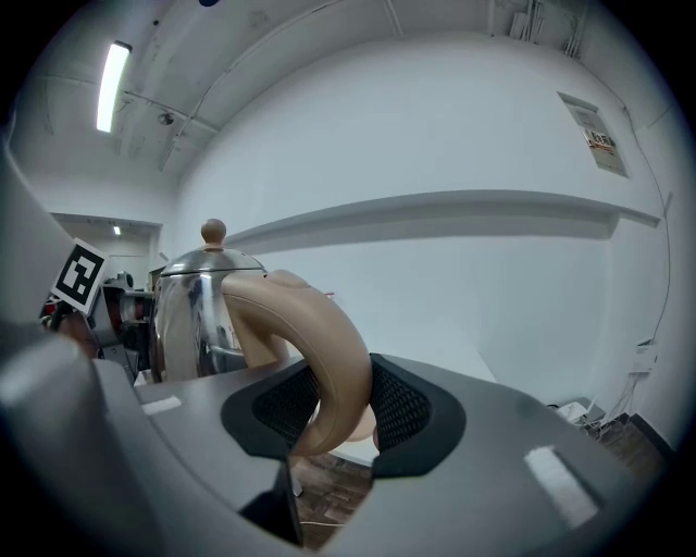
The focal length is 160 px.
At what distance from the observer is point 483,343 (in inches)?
23.87

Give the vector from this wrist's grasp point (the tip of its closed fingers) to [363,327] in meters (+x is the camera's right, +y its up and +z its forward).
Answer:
(0.090, -0.218, 0.735)

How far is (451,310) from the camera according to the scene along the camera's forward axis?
0.667 meters

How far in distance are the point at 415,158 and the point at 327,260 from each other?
659 mm

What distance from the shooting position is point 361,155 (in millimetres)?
653

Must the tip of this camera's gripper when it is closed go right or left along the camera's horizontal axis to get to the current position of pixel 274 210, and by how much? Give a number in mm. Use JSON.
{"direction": "left", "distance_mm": 418}

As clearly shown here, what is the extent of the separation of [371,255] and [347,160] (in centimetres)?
47.5

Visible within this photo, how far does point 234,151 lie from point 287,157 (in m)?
0.838

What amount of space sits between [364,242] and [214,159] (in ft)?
6.515

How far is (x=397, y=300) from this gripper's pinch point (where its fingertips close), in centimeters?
70.9

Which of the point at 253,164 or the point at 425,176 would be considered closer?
the point at 425,176

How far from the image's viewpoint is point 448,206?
649 mm

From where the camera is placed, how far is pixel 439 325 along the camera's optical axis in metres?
0.690

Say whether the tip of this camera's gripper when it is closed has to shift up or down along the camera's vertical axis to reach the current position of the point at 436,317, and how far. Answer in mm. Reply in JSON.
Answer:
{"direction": "down", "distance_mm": 135}

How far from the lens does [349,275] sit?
862 millimetres

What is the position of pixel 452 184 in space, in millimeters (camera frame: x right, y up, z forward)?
(399, 351, 514)

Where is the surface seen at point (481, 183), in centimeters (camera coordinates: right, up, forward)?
(50.3, 35.3, 47.0)

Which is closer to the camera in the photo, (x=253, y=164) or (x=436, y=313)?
(x=436, y=313)

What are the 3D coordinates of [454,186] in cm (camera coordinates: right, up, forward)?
(40.2, 34.2, 51.3)

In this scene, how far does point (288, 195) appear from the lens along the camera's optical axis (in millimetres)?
823

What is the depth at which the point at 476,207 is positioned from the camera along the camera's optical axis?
59.8 centimetres

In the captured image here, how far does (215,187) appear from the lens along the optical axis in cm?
121.5

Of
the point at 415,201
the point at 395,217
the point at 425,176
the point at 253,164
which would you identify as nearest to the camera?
the point at 425,176

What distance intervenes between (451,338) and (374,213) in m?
0.714

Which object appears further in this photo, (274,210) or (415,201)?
(274,210)

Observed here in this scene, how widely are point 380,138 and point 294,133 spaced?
589 mm

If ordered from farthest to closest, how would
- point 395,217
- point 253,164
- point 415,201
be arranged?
1. point 253,164
2. point 395,217
3. point 415,201
